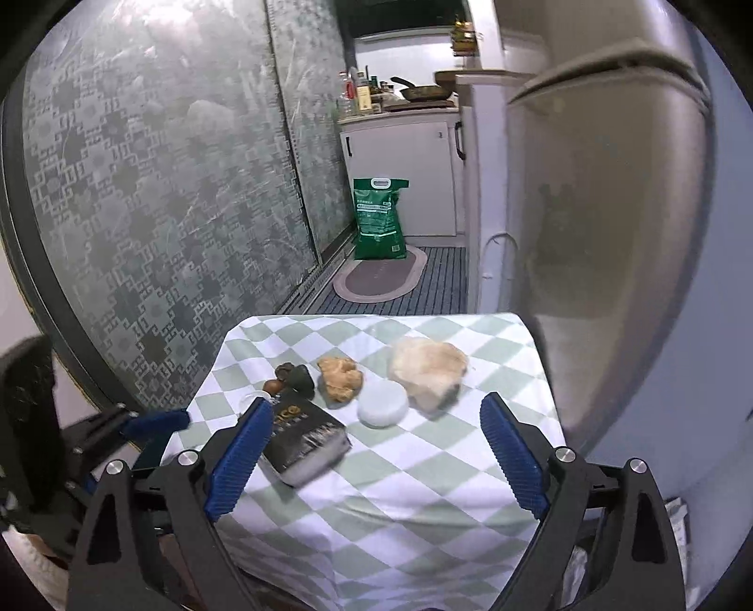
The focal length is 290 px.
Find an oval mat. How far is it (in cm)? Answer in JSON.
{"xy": [377, 277], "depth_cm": 129.1}
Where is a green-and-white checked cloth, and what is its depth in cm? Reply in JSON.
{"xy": [424, 475], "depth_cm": 15.6}
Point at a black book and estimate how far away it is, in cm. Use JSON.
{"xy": [300, 439], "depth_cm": 16.4}
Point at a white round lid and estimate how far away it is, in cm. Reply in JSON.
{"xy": [382, 408], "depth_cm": 20.4}
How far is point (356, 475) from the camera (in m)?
0.160
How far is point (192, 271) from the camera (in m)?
0.580
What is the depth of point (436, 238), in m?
1.452
